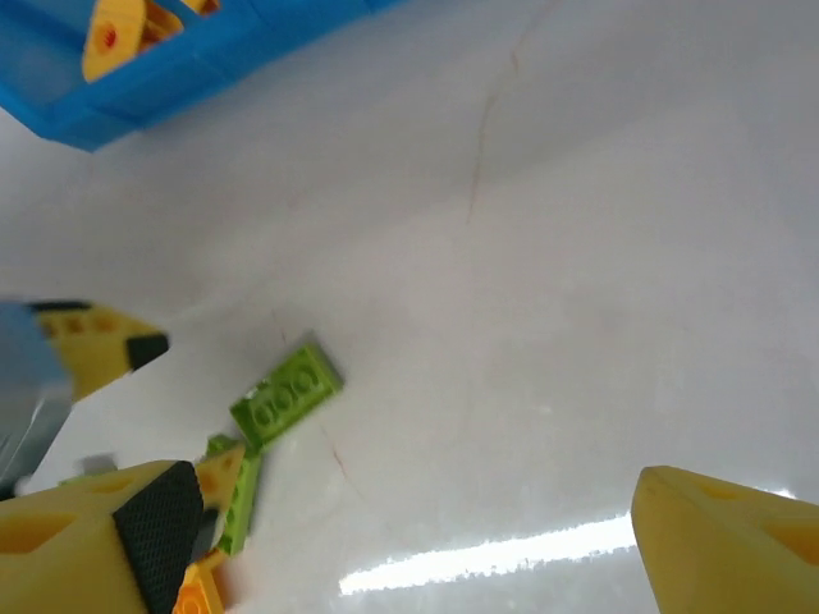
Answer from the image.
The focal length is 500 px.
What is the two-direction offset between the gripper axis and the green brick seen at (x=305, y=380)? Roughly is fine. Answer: Left by 6 centimetres, down by 9 centimetres
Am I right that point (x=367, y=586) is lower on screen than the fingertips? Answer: Yes
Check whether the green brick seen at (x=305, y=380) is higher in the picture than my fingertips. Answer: Yes
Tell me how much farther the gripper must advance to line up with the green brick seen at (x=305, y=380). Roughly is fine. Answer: 16 centimetres
